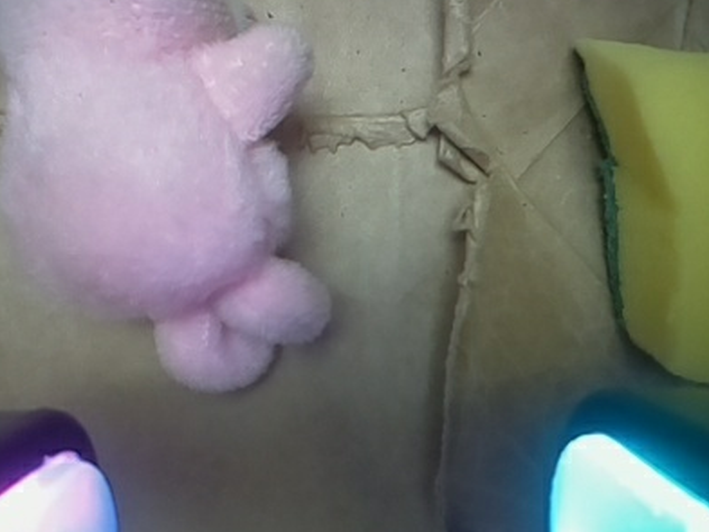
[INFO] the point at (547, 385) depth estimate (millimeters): 118
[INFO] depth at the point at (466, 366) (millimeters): 115
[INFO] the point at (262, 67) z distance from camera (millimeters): 80
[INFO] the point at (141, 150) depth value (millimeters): 72
